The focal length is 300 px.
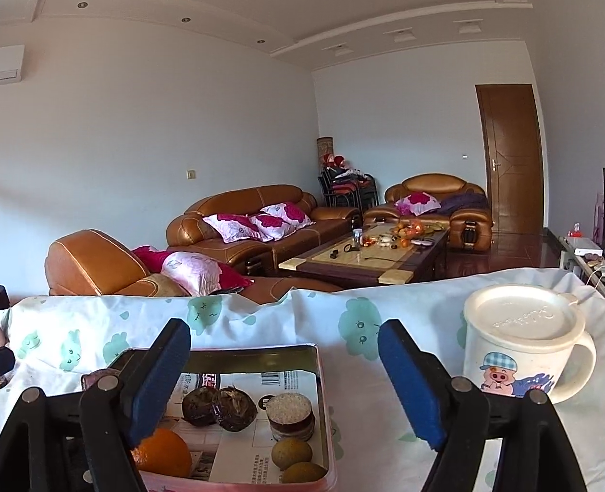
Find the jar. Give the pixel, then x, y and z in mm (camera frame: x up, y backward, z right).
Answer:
[291, 415], at (-123, -189, -6)

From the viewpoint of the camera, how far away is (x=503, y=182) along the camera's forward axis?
339.8 cm

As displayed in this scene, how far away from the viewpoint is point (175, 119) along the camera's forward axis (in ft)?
8.570

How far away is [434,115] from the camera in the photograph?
3.680 meters

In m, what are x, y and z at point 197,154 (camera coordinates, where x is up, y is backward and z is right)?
(0.968, -2.879, -1.097)

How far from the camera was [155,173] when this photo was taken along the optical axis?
248.9 cm

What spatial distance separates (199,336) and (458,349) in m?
0.265

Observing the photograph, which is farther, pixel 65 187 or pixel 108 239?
pixel 65 187

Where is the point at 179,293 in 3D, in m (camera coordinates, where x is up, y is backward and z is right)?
(-0.204, -1.166, -0.521)

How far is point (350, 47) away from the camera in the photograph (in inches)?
139.89

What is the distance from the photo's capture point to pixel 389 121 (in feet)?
13.273

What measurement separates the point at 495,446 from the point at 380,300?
0.617 ft

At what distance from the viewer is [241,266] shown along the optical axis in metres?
2.132

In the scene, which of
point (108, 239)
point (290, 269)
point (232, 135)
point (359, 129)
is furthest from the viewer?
point (359, 129)

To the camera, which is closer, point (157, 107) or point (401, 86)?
point (157, 107)

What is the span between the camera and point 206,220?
258.0 cm

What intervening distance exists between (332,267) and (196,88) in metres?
2.552

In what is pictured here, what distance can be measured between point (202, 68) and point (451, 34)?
11.007 ft

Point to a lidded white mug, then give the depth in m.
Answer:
(524, 341), 0.133 m
